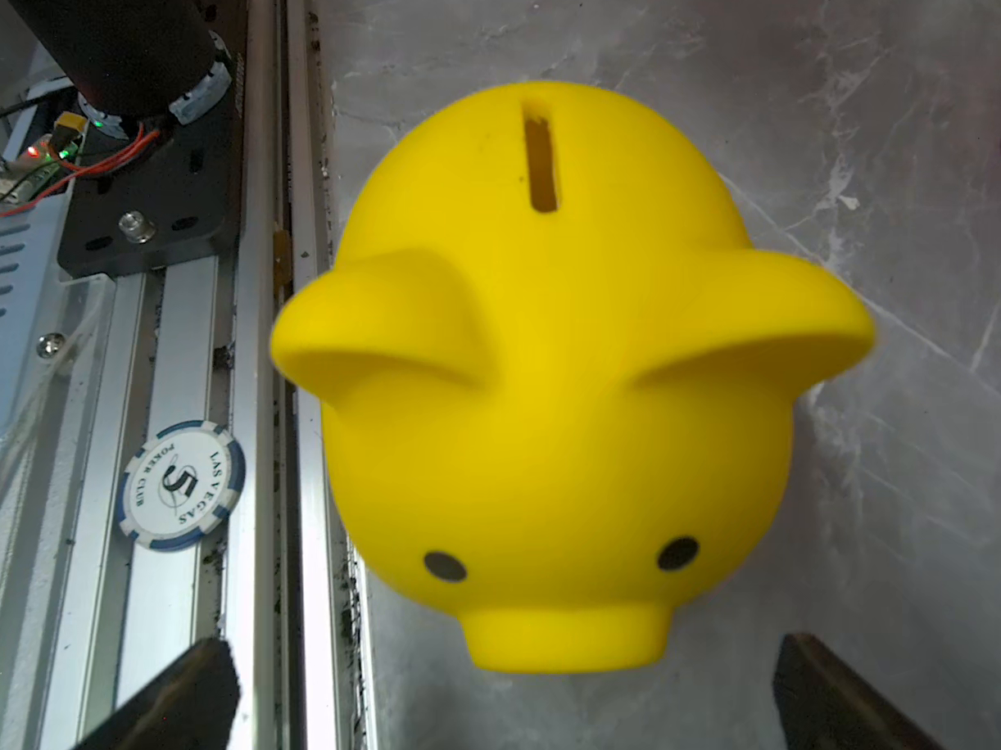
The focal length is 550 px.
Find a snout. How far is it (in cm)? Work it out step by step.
Position in the image: (566, 634)
Endpoints: (467, 643), (667, 636)
Size in the image = sqrt((667 - 467)^2 + (643 - 636)^2) = 200 px
Physical size: about 3.4 cm
Distance from the camera = focal length * physical size / size in the image = 550 * 3.4 / 200 = 9.3 cm
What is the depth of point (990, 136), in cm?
22.3
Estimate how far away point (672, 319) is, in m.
0.076
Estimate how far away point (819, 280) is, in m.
0.073
